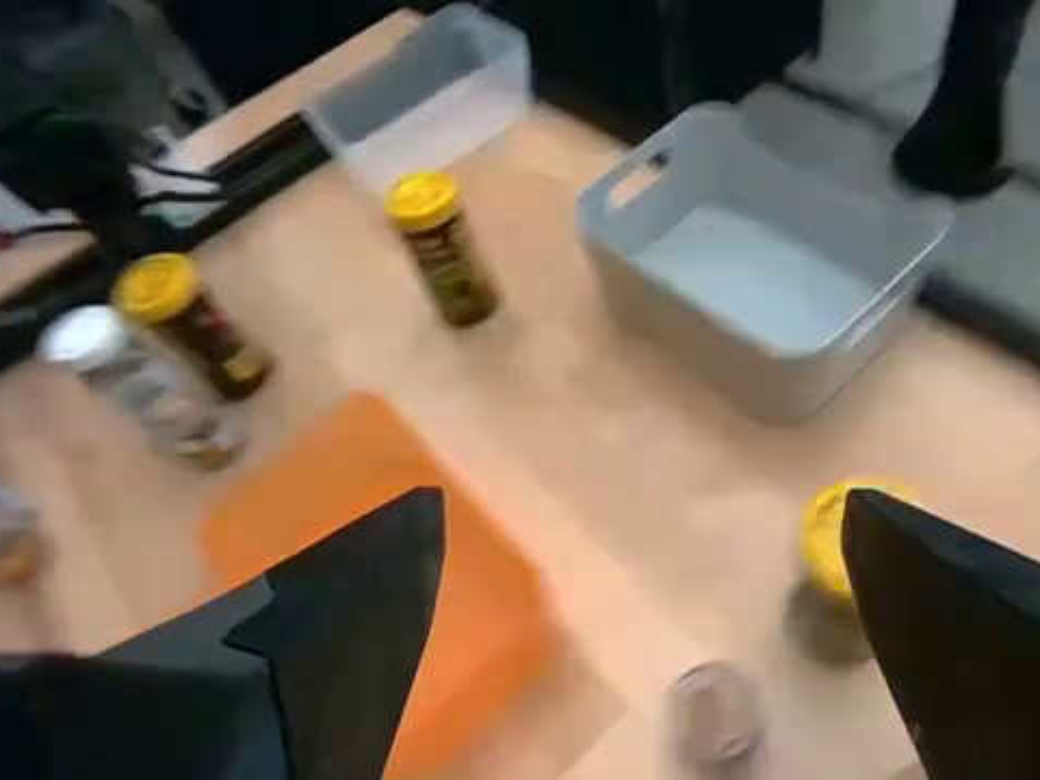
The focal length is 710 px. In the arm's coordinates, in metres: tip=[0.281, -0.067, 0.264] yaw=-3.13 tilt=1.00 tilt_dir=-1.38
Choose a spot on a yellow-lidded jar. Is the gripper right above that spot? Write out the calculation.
Yellow-lidded jar: pixel (423, 198)
Going straight down, the gripper lands at: (762, 758)
Offset right in the image: about -0.154 m
Offset up in the image: about 0.304 m
Image right, in the arm's axes = (cos(yaw), sin(yaw)) = (cos(-3.13), sin(-3.13)) = (-1.000, -0.012)
Image up, in the arm's axes = (-sin(yaw), cos(yaw)) = (0.012, -1.000)
Move = offset right * image right + offset up * image up = -0.154 * (-1.000, -0.012) + 0.304 * (0.012, -1.000) = (0.158, -0.302) m
New position = tip + move = (0.281, -0.067) + (0.158, -0.302) = (0.439, -0.369) m
Distance to move = sqrt(0.158^2 + (-0.302)^2) = 0.341 m
Lined up (within 0.02 m)? 0.341 >= 0.02, so no
